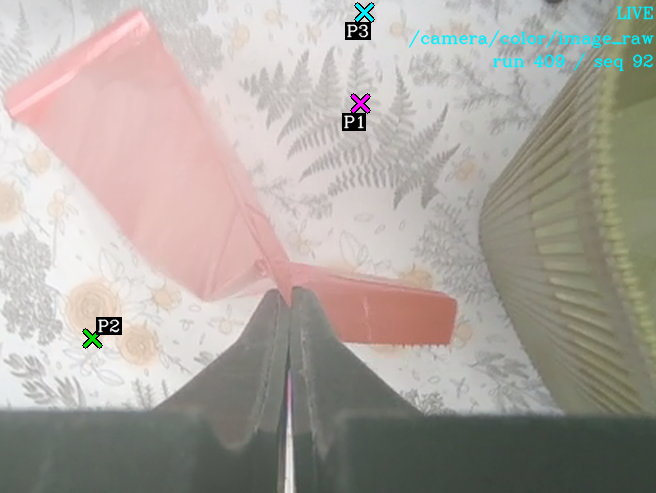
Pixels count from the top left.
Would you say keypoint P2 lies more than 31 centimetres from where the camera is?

Yes.

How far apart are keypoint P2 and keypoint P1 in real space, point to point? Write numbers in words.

Twenty-five centimetres.

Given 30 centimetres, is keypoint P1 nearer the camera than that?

No.

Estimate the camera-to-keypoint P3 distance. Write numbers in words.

Forty-three centimetres.

